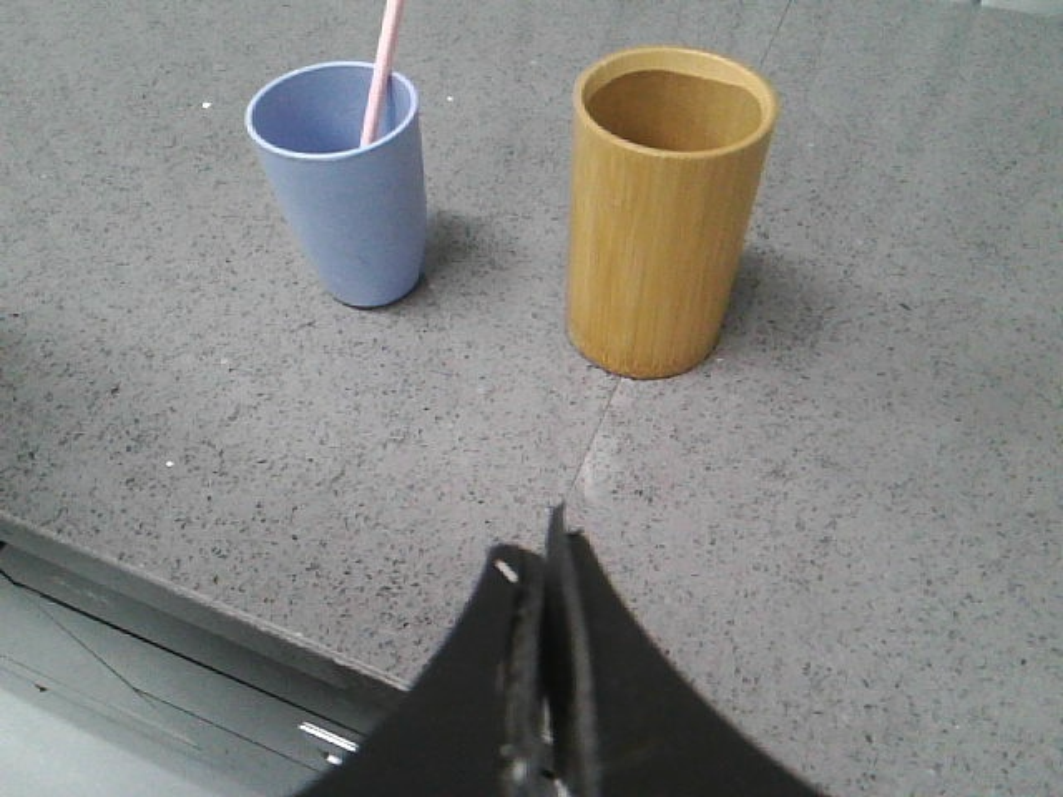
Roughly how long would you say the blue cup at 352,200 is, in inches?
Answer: That's around 4.6 in.
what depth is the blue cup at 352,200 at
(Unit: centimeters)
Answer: Depth: 37.2 cm.
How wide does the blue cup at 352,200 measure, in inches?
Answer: Close to 2.7 in.
